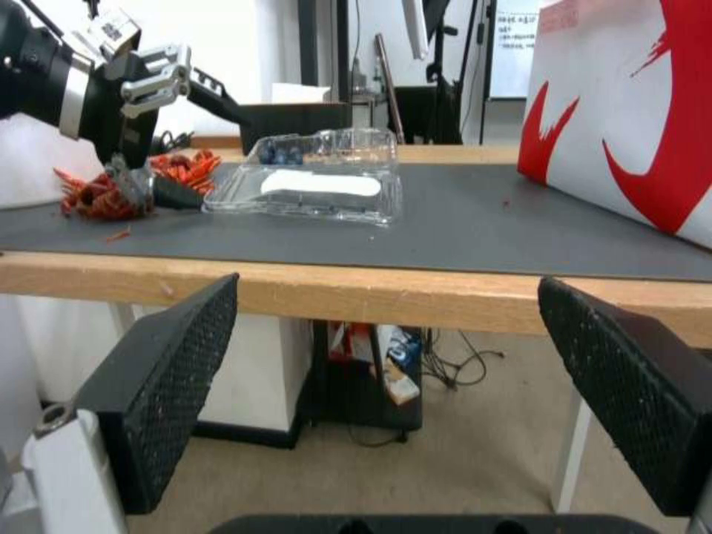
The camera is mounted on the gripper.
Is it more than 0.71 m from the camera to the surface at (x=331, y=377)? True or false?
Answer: true
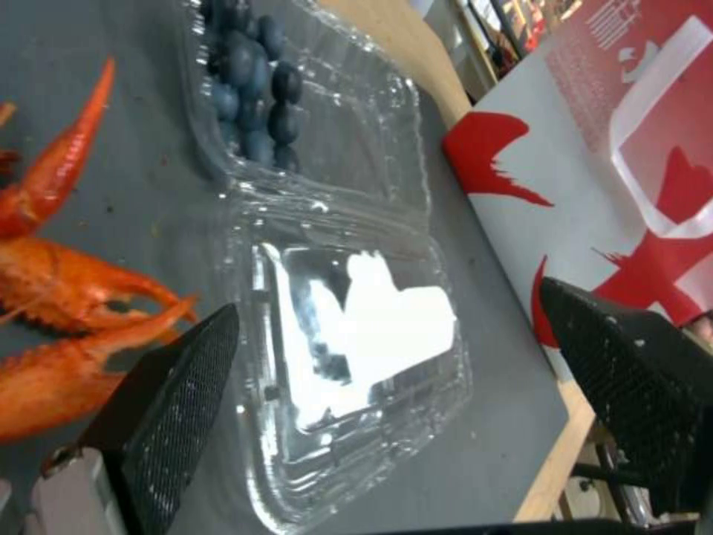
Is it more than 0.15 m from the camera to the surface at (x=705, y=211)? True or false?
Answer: true
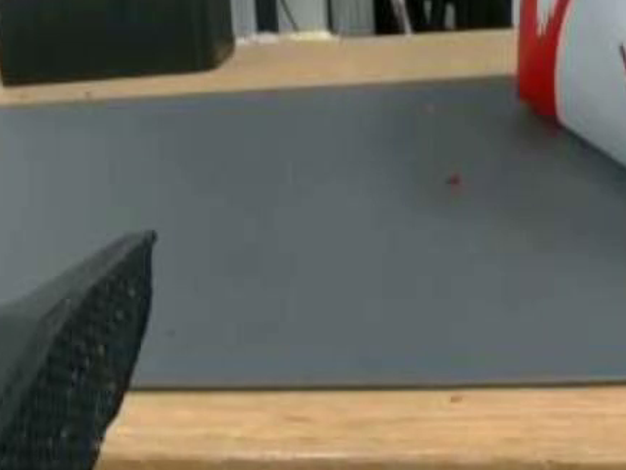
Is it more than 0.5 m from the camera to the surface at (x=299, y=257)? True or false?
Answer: false
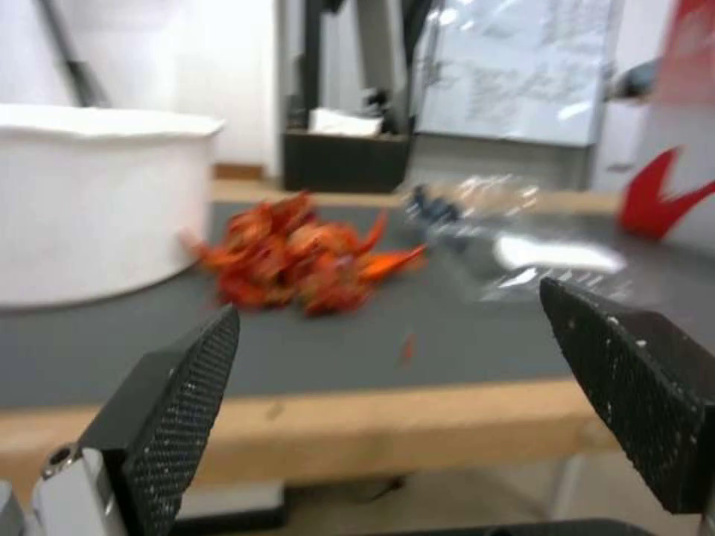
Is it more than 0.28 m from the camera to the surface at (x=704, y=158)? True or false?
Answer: true
